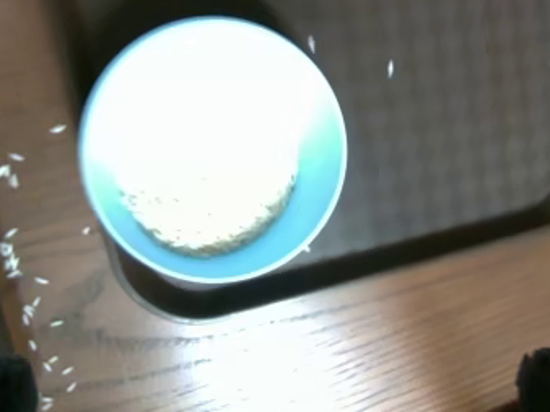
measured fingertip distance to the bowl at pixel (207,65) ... 7in.
